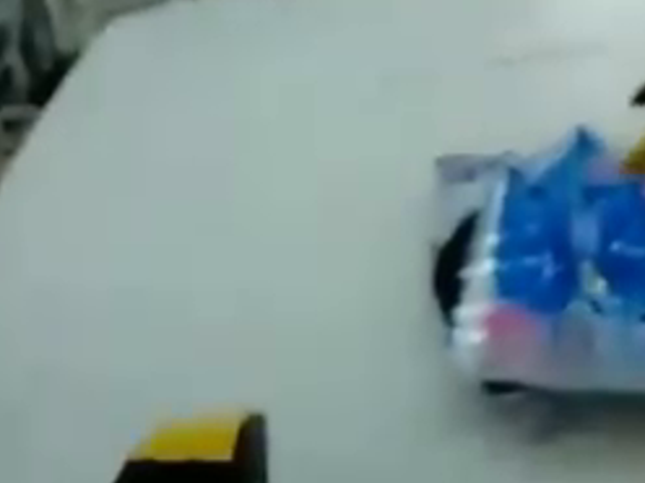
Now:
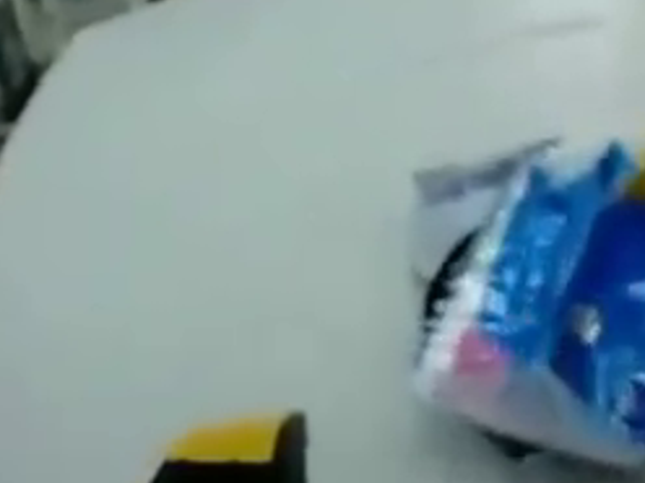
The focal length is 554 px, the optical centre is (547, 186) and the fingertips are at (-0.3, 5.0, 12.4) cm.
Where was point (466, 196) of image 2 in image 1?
[477, 178]
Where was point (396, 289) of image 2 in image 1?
[411, 260]
